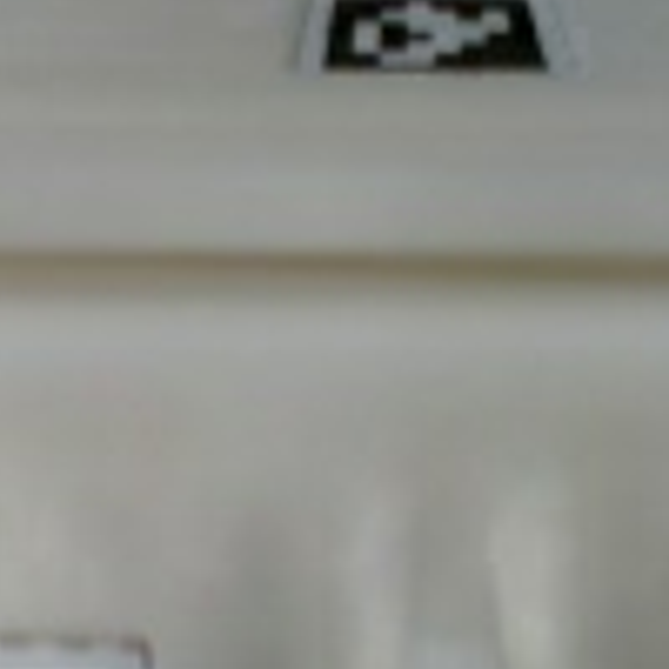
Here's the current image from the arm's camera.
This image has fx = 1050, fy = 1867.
- depth of the spot at (244, 498): 8.2 cm
- estimated depth of the spot at (337, 224): 7.8 cm
- straight-line distance the spot at (337, 224) to the spot at (123, 304): 1.6 cm
- Euclidean the spot at (244, 498)–the spot at (130, 291): 1.2 cm
